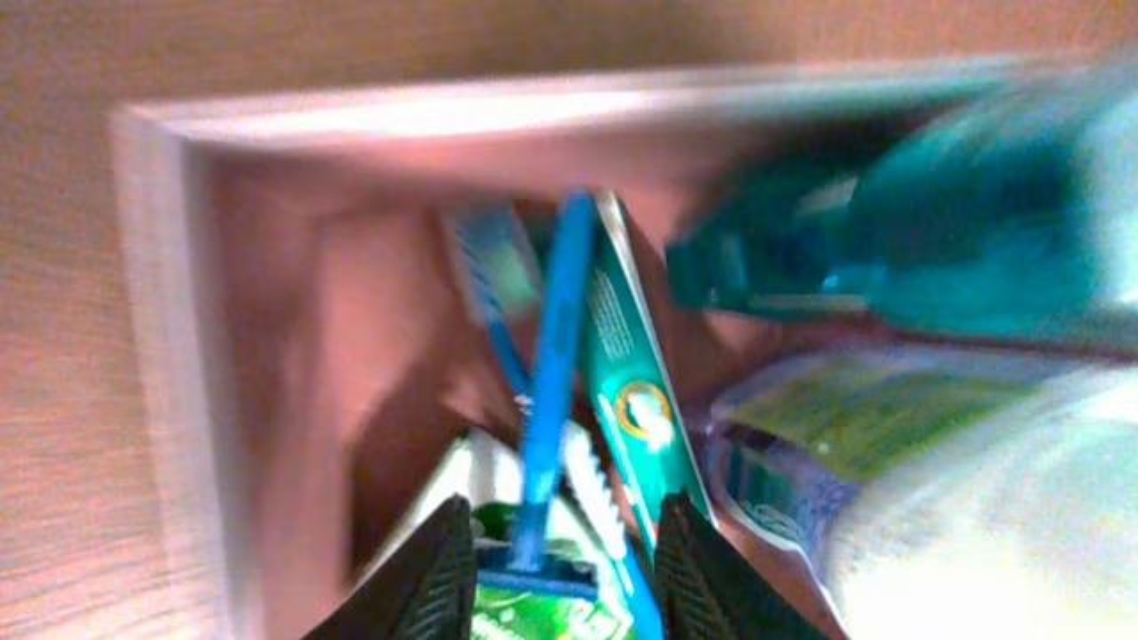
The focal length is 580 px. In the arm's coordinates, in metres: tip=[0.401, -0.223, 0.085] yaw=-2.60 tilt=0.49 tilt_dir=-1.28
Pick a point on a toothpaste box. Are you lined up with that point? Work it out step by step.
Toothpaste box: pixel (633, 400)
Going straight down, the gripper lands at: (537, 451)
Gap right in the picture ≈ 0.027 m
Gap up in the picture ≈ 0.013 m
Picture right, in the arm's axes = (cos(yaw), sin(yaw)) = (cos(-2.60), sin(-2.60)) = (-0.857, -0.516)
Picture up, in the arm's axes = (-sin(yaw), cos(yaw)) = (0.516, -0.857)
Move = gap right * picture right + gap up * picture up = 0.027 * (-0.857, -0.516) + 0.013 * (0.516, -0.857) = (-0.016, -0.025) m
Goal = tip + move = (0.401, -0.223) + (-0.016, -0.025) = (0.385, -0.248) m
Distance to move = sqrt((-0.016)^2 + (-0.025)^2) = 0.030 m
Lined up (within 0.02 m)? 0.030 >= 0.02, so no
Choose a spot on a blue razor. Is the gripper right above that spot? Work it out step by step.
Blue razor: pixel (553, 356)
Going straight down, the gripper lands at: (537, 451)
Gap right in the picture ≈ 0.005 m
Gap up in the picture ≈ 0.025 m
Picture right, in the arm's axes = (cos(yaw), sin(yaw)) = (cos(-2.60), sin(-2.60)) = (-0.857, -0.516)
Picture up, in the arm's axes = (-sin(yaw), cos(yaw)) = (0.516, -0.857)
Move = gap right * picture right + gap up * picture up = 0.005 * (-0.857, -0.516) + 0.025 * (0.516, -0.857) = (0.009, -0.024) m
Goal = tip + move = (0.401, -0.223) + (0.009, -0.024) = (0.410, -0.247) m
Distance to move = sqrt(0.009^2 + (-0.024)^2) = 0.026 m
Lined up (within 0.02 m)? 0.026 >= 0.02, so no
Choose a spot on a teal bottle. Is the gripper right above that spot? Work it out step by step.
Teal bottle: pixel (925, 212)
Going straight down, the gripper lands at: (537, 451)
Gap right in the picture ≈ 0.053 m
Gap up in the picture ≈ 0.051 m
Picture right, in the arm's axes = (cos(yaw), sin(yaw)) = (cos(-2.60), sin(-2.60)) = (-0.857, -0.516)
Picture up, in the arm's axes = (-sin(yaw), cos(yaw)) = (0.516, -0.857)
Move = gap right * picture right + gap up * picture up = 0.053 * (-0.857, -0.516) + 0.051 * (0.516, -0.857) = (-0.019, -0.071) m
Goal = tip + move = (0.401, -0.223) + (-0.019, -0.071) = (0.382, -0.294) m
Distance to move = sqrt((-0.019)^2 + (-0.071)^2) = 0.073 m
Lined up (within 0.02 m)? 0.073 >= 0.02, so no
